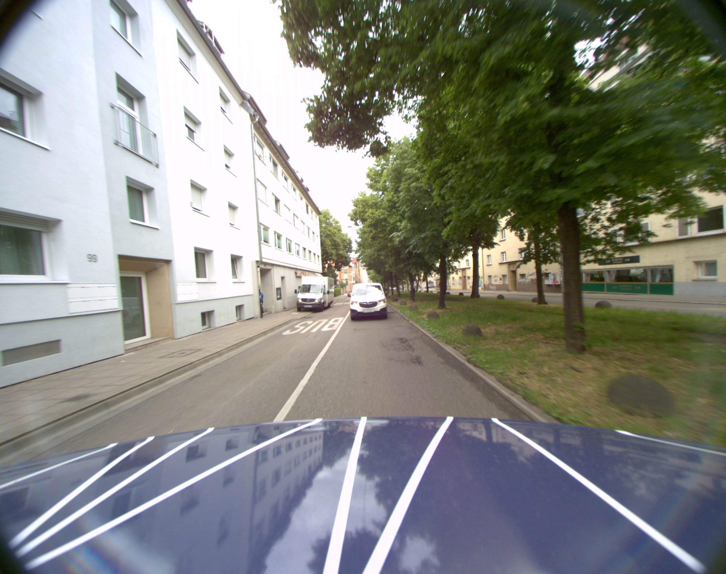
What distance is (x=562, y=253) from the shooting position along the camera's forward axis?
4243 millimetres

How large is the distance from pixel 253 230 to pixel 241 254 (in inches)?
73.5

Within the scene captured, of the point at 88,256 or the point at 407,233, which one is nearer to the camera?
the point at 88,256

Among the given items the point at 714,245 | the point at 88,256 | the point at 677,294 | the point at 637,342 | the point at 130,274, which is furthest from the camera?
the point at 677,294

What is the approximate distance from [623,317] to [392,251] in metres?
12.7

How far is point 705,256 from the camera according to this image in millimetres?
13813

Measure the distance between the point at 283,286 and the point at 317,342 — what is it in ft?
43.9

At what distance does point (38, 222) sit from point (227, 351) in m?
4.79

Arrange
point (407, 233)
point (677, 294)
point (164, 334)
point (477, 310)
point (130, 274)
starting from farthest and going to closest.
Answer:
point (677, 294), point (477, 310), point (407, 233), point (164, 334), point (130, 274)

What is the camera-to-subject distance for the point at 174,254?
9123 millimetres

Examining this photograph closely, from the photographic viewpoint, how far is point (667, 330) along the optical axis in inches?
233

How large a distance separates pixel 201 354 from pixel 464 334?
7.23 metres

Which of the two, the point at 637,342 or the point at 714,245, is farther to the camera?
the point at 714,245

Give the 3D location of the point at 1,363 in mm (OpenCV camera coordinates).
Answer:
(-6800, 1376, 4773)

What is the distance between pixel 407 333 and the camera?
29.2ft

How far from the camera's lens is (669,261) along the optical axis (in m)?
15.5

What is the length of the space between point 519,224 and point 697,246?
1902 cm

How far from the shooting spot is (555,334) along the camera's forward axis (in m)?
6.22

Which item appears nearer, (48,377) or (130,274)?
(48,377)

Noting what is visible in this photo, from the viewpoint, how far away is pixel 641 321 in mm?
6988

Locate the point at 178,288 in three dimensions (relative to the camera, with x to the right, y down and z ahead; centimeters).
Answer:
(-670, -4, 920)

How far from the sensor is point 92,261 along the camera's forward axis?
629cm

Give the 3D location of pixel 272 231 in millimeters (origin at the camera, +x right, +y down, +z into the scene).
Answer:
(-6458, -4091, 18007)
